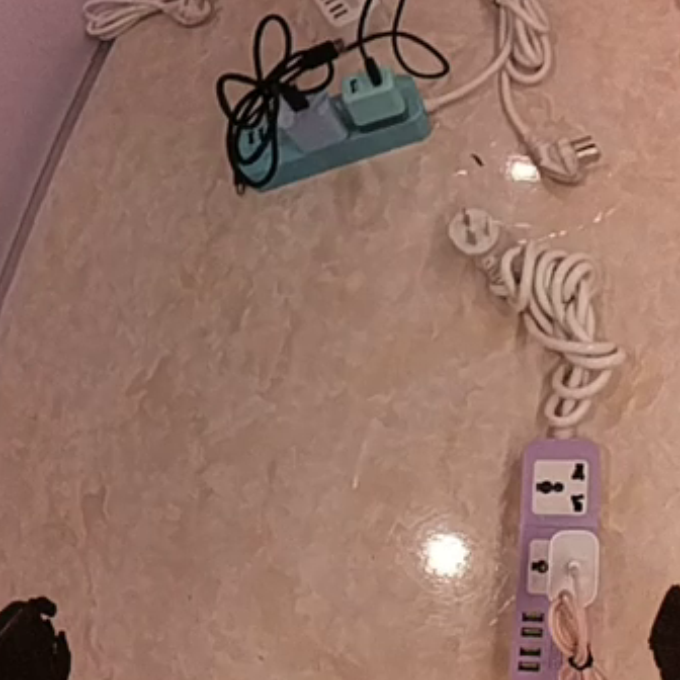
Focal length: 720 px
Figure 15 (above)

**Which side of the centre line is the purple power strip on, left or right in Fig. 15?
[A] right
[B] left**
A

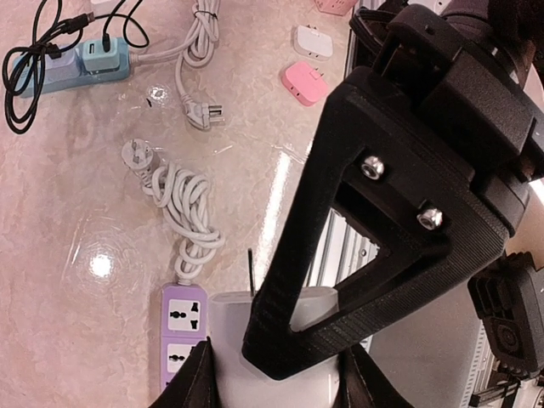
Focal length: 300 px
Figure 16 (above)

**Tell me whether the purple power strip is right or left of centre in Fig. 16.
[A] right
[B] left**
B

